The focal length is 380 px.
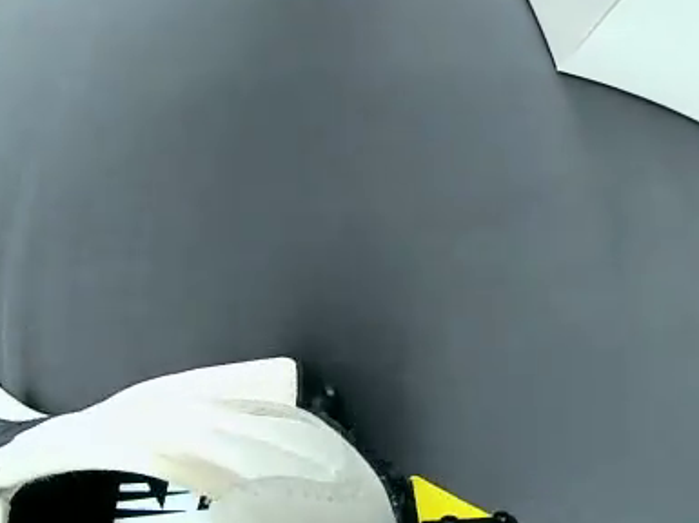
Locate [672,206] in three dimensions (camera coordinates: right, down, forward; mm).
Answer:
(191, -46, 169)

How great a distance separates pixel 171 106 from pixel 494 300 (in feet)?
0.62

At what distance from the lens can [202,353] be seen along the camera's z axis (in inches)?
5.85

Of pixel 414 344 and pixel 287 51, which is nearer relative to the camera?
pixel 414 344

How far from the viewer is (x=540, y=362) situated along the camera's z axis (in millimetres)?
148

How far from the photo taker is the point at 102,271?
15.7cm

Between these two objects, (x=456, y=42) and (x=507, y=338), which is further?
(x=456, y=42)

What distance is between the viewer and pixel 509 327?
152mm

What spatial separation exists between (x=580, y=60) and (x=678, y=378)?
190mm

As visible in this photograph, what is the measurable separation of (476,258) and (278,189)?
0.09 meters

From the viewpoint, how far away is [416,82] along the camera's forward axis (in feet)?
0.59

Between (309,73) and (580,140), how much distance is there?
146mm

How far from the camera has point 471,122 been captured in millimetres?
174

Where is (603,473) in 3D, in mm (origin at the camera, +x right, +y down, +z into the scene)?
(126, 99, 136)

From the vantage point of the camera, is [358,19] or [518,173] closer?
[518,173]

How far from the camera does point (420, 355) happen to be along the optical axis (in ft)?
0.49

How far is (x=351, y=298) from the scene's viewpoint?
15.4 centimetres

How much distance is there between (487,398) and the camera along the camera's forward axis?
0.14 metres

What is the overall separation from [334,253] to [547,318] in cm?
9.8

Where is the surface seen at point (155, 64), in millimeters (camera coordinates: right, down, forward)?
(-116, -123, 186)

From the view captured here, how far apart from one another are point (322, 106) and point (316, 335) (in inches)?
4.25
